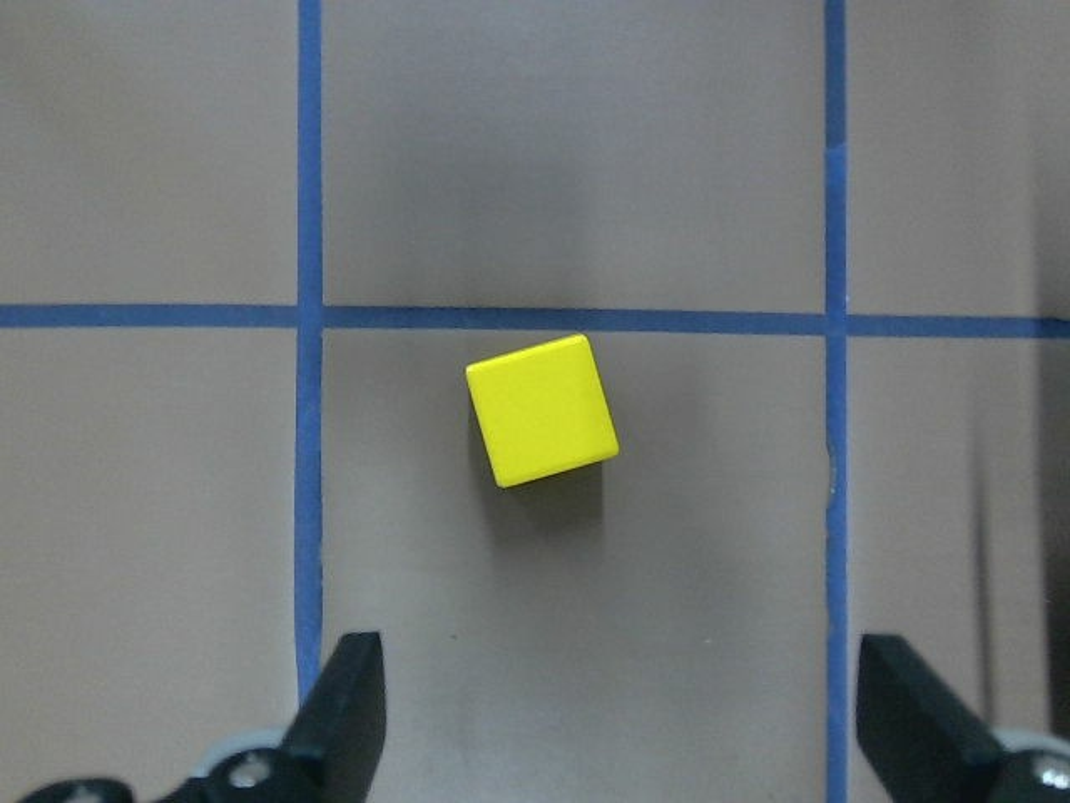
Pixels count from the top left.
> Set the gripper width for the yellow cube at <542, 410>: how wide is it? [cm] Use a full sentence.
Measured across, the yellow cube at <542, 410> comes to 4.8 centimetres.
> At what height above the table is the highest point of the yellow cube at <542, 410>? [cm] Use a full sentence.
The top of the yellow cube at <542, 410> is 4.4 centimetres above the table.
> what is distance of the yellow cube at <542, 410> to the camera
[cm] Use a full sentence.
From the look of it, the yellow cube at <542, 410> is 29.5 centimetres from the camera.
